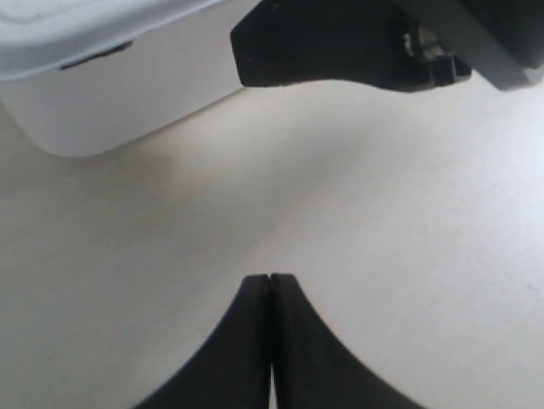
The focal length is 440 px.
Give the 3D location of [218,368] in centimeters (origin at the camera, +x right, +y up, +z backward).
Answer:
(-0.9, -2.7, -7.4)

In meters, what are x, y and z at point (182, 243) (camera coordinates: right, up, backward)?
(-0.033, -0.015, -0.165)

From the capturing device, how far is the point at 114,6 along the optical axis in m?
0.128

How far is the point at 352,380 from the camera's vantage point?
0.071 meters

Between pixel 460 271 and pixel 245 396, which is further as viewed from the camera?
pixel 460 271

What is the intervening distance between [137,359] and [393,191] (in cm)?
11.6

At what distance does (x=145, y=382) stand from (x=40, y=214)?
0.073 metres

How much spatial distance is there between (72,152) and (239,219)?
66 millimetres

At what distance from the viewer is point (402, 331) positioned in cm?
15.7

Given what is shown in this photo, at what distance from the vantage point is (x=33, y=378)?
0.140 meters

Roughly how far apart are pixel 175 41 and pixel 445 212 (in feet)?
0.402

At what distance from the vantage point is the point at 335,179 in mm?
186

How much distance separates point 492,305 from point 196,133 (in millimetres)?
132

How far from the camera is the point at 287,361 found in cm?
7.8

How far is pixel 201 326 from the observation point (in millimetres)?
152

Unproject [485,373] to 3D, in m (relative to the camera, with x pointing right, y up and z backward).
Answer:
(0.071, -0.056, -0.153)

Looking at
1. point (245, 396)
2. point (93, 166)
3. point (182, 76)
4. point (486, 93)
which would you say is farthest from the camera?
point (486, 93)

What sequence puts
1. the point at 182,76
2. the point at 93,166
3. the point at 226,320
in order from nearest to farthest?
1. the point at 226,320
2. the point at 182,76
3. the point at 93,166

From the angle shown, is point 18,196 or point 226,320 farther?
point 18,196

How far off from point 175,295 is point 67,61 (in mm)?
82

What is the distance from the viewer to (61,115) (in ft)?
0.456

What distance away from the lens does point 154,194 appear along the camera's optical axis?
174 millimetres

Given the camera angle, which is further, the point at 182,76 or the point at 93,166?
the point at 93,166
